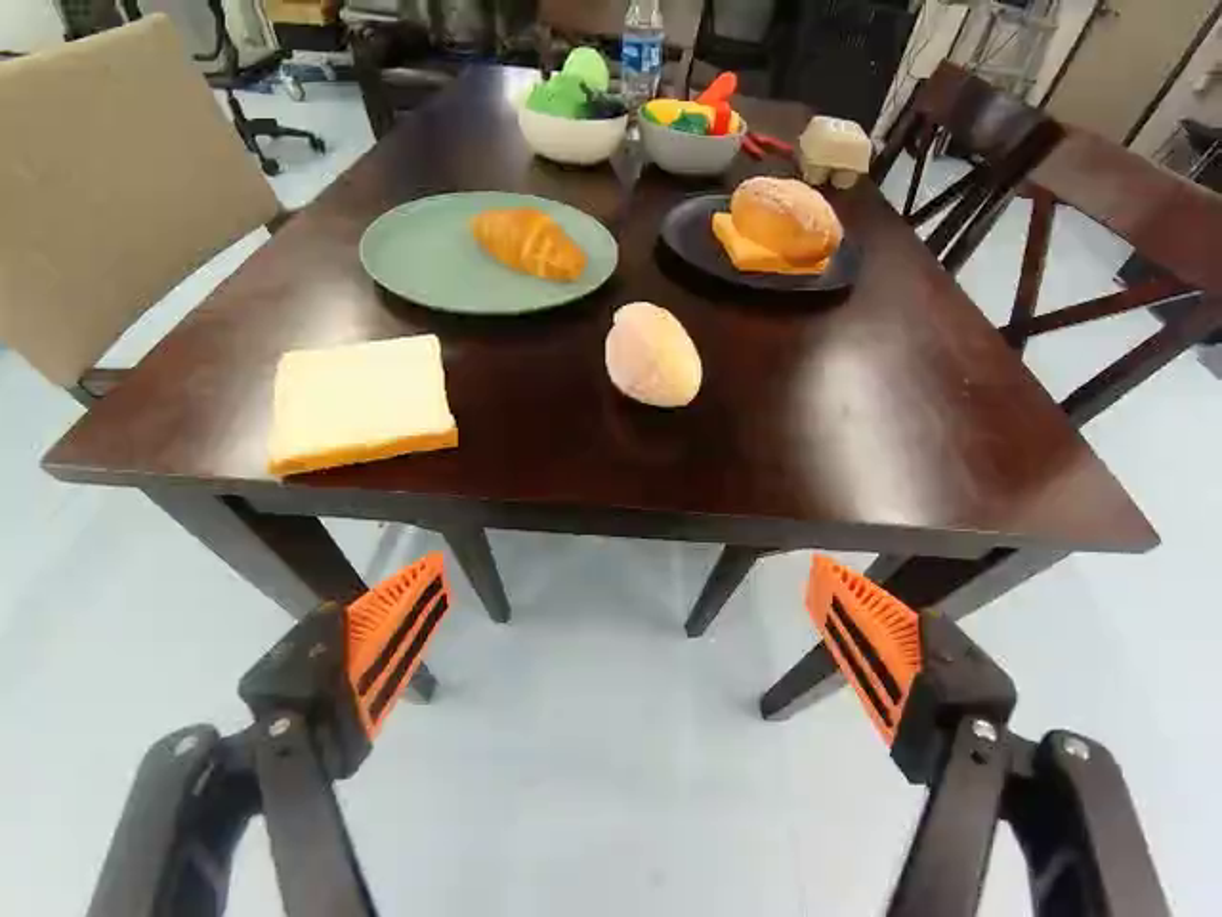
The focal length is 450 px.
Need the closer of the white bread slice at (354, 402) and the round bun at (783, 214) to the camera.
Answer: the white bread slice
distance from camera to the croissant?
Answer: 44.3cm
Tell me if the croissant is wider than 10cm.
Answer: no
